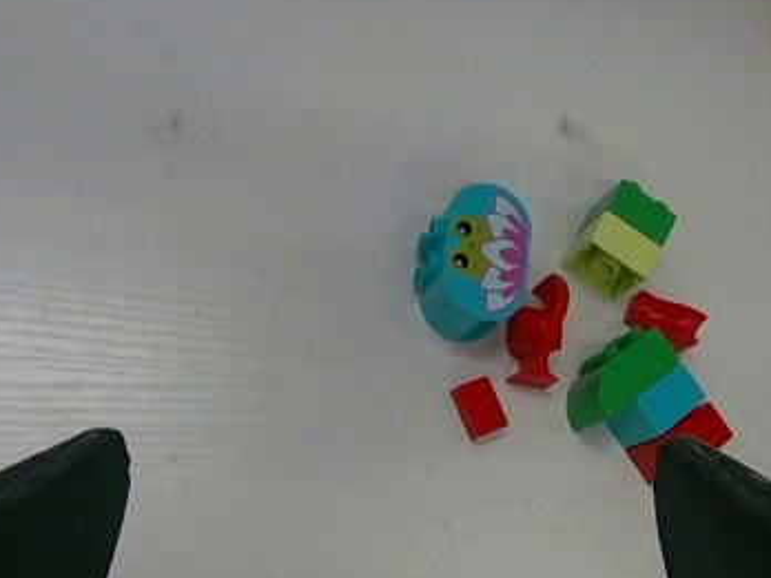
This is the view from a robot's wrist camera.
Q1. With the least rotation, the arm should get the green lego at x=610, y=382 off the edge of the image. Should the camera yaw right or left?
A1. left

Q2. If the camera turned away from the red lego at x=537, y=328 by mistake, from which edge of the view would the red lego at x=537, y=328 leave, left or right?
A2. right

